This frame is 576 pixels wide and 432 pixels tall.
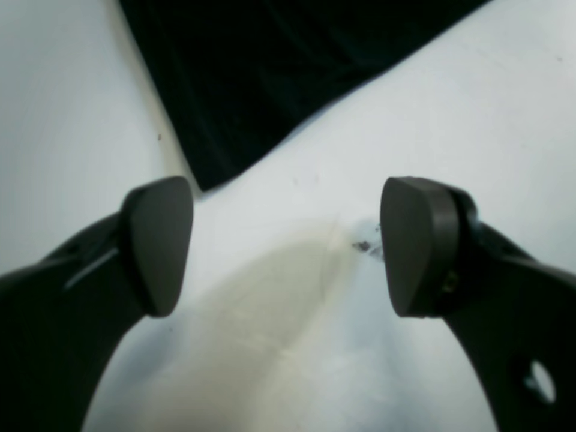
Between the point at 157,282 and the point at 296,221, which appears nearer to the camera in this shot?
the point at 157,282

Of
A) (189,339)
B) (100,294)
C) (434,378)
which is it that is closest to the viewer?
(100,294)

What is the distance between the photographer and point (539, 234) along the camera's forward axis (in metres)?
0.11

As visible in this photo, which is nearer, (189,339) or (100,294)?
(100,294)

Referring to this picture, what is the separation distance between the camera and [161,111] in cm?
18.1

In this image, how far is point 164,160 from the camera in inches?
6.96

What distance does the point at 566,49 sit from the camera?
114 millimetres

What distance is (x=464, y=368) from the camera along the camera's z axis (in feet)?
0.38

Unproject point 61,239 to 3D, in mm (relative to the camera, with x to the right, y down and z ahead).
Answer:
(-140, 15, 203)

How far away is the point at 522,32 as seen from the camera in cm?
12.0

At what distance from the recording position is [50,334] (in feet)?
0.20

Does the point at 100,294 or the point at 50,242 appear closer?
the point at 100,294

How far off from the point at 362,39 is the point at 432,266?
0.367 ft

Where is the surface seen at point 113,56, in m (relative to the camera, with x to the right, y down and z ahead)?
(-0.106, -0.097, 0.201)

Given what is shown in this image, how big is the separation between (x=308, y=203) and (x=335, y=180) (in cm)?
1.5

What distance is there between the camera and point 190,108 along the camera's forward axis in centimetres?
17.0

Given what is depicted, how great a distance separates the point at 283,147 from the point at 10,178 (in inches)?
8.13

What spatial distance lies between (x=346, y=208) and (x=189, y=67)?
11.3 centimetres

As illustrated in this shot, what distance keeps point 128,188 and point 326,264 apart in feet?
0.40

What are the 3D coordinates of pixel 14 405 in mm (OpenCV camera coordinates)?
(-45, 32, 54)

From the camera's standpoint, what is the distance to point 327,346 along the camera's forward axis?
13.4cm

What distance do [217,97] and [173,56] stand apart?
41 millimetres

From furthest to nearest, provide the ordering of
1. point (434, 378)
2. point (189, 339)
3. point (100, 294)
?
point (189, 339)
point (434, 378)
point (100, 294)
